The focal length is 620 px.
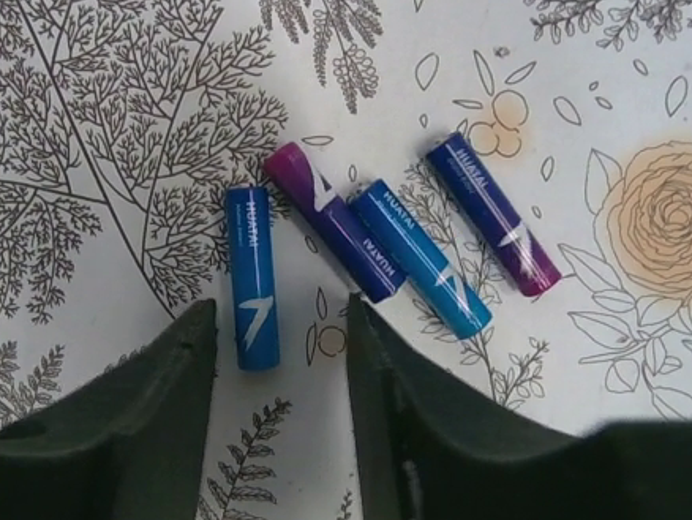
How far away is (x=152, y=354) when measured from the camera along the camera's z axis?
0.105m

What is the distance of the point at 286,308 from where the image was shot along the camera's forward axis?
15.4 centimetres

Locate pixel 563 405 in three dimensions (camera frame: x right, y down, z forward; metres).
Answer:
(0.054, 0.037, 0.164)

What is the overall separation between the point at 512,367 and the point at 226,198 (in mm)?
83

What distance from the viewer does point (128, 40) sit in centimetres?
14.4

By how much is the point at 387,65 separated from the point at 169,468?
0.106m

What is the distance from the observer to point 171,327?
0.395ft

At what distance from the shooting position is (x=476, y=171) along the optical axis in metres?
0.149

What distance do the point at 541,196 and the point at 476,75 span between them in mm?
34

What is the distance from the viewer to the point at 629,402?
165 mm

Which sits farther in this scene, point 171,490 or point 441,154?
point 441,154

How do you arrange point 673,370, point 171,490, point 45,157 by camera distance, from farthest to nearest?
1. point 673,370
2. point 45,157
3. point 171,490

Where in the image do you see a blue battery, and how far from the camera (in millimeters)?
[250,301], 145 millimeters

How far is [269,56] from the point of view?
0.485 feet

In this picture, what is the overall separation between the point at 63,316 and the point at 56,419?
0.079m

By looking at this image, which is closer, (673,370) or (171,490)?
(171,490)

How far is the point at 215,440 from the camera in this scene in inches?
6.08

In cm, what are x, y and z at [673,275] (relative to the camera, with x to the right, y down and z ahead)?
(8.2, 0.4, 16.4)
